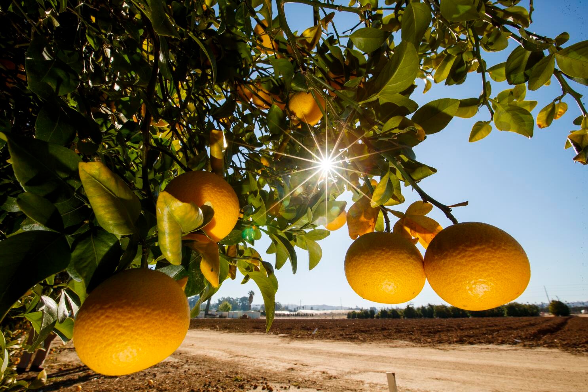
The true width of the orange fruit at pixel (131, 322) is 8.9 cm.
